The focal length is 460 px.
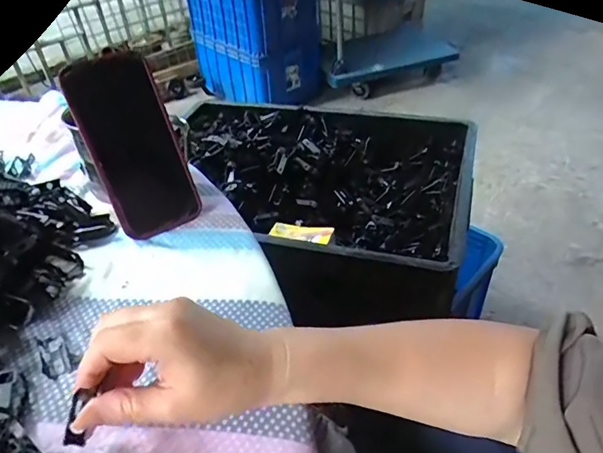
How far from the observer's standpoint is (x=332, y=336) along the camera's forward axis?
1.026 ft

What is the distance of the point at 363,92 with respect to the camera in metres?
2.648

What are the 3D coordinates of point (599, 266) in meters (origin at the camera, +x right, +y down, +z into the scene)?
(0.983, 0.131, 1.519)

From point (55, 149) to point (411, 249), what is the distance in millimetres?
551

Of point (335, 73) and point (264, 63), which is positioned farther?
point (335, 73)

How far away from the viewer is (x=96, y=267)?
40.9 centimetres

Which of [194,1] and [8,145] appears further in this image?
[194,1]

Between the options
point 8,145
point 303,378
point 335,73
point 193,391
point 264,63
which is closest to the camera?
point 193,391

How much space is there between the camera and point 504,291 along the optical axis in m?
1.375

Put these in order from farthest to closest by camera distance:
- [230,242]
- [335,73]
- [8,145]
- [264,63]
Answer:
[335,73] → [264,63] → [8,145] → [230,242]

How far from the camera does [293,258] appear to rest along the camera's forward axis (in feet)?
2.288

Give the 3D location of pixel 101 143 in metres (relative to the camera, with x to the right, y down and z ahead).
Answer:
(-0.179, -0.074, 0.410)

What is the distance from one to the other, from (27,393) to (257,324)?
0.165 metres

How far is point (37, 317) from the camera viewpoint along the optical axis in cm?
36.8

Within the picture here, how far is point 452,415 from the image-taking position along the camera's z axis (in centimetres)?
31.8

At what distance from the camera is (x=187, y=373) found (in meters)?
0.258

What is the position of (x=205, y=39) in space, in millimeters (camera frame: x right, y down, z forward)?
(-524, -1021, 2514)

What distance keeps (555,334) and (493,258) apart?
28.41 inches

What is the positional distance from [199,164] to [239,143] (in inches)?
3.60

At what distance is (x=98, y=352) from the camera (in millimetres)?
258

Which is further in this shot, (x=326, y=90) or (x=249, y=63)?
(x=326, y=90)

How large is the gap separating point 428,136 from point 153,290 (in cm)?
70.1

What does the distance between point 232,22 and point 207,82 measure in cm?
46.6
